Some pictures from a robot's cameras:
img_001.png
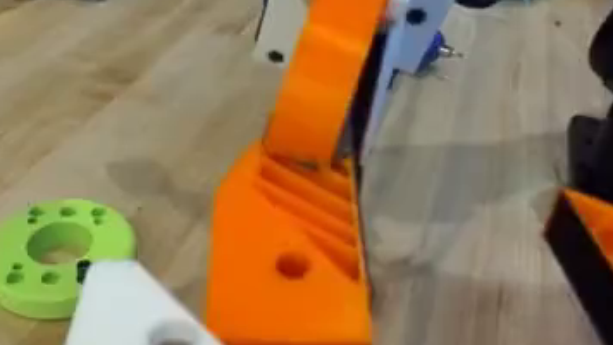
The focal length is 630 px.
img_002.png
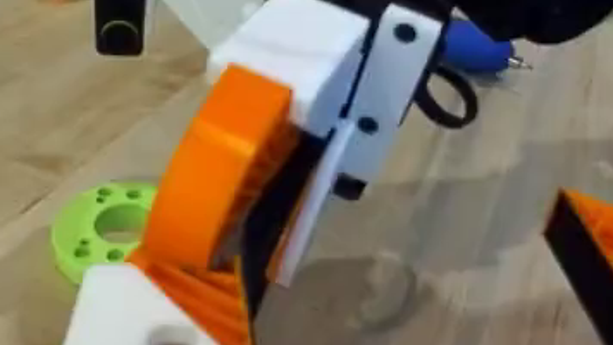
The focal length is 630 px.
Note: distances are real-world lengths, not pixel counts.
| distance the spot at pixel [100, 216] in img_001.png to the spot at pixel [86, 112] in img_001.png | 6.2 inches |
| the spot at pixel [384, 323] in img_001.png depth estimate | 14.6 inches |
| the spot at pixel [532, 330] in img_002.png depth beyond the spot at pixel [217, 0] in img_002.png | 4.7 inches |
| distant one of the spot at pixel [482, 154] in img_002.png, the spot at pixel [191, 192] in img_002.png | The spot at pixel [482, 154] in img_002.png |
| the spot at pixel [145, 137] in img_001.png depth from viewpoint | 19.5 inches |
